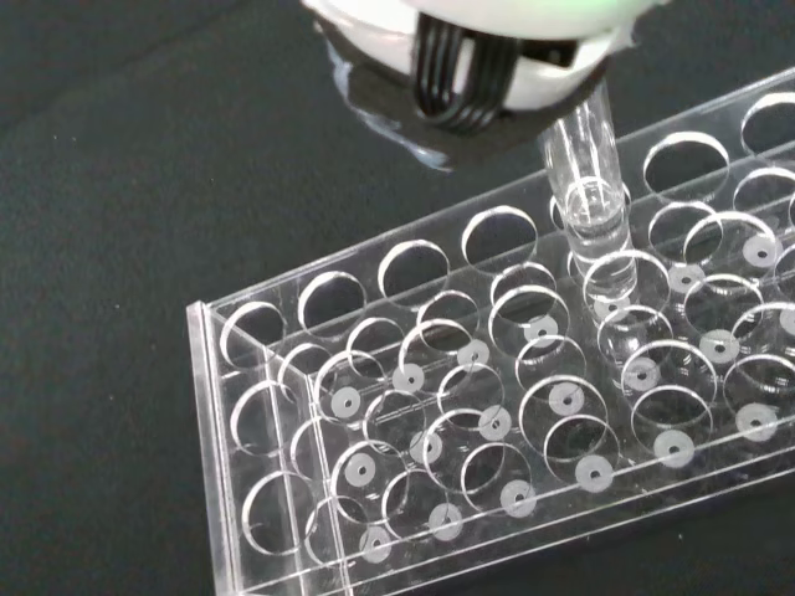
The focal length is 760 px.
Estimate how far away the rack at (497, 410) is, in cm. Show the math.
True span ≈ 10.4 cm
Edge pixels: (464, 202), (572, 538)
Apparent span = √((572 − 464)² + (538 − 202)²) = 353 px
Distance = focal length × true span / apparent span = 760 × 10.4 / 353 = 22.4 cm
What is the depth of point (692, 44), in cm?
28.1
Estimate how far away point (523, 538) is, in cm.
22.9
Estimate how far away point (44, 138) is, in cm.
37.2
